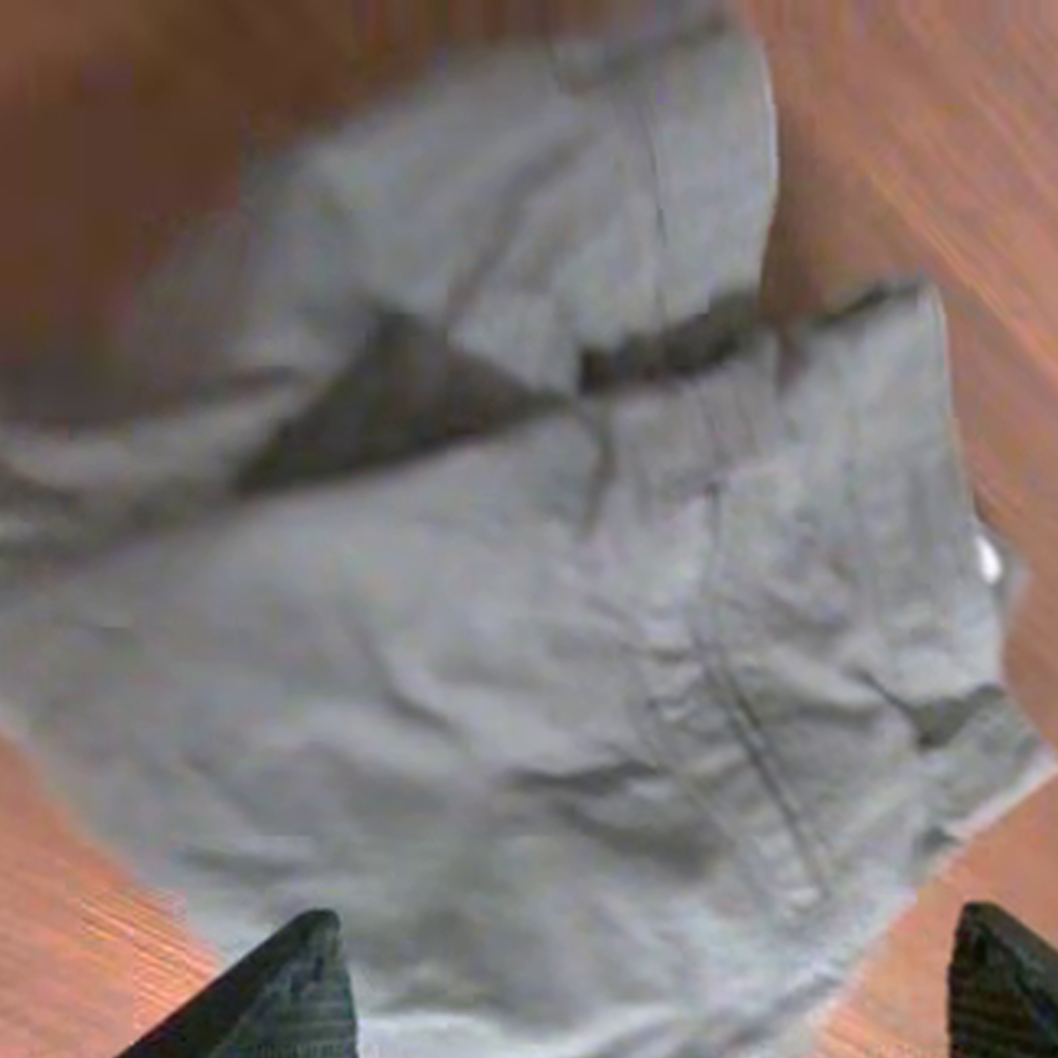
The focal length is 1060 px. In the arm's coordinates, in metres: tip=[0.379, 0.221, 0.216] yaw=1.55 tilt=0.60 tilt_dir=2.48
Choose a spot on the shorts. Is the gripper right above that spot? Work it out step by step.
Shorts: pixel (560, 622)
Going straight down, the gripper lands at: (356, 709)
Gap right in the picture ≈ 0.042 m
Gap up in the picture ≈ 0.027 m
Picture right, in the arm's axes = (cos(yaw), sin(yaw)) = (cos(1.55), sin(1.55)) = (0.021, 1.000)
Picture up, in the arm's axes = (-sin(yaw), cos(yaw)) = (-1.000, 0.021)
Move = gap right × picture right + gap up × picture up = 0.042 × (0.021, 1.000) + 0.027 × (-1.000, 0.021) = (-0.026, 0.043) m
Goal = tip + move = (0.379, 0.221) + (-0.026, 0.043) = (0.353, 0.264) m
Length of the move = √((-0.026)² + 0.043²) = 0.050 m
Lined up (within 0.02 m)? 0.050 ≥ 0.02, so no
